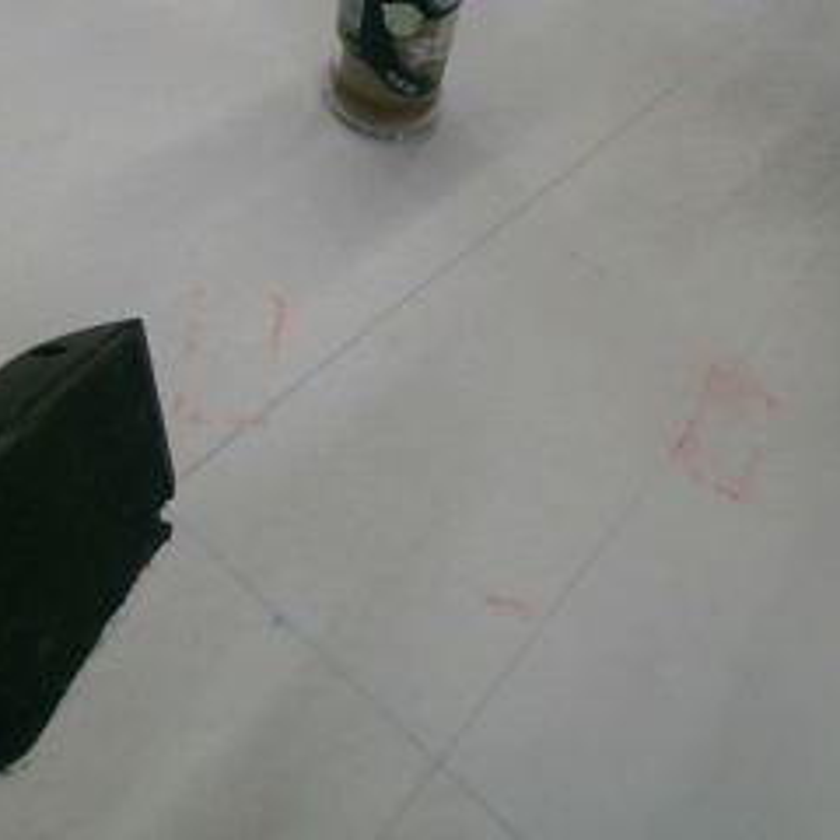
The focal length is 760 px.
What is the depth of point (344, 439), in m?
0.205
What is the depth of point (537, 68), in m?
0.306
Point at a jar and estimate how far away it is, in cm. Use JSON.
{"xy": [386, 64], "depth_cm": 23.6}
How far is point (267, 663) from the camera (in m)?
0.173
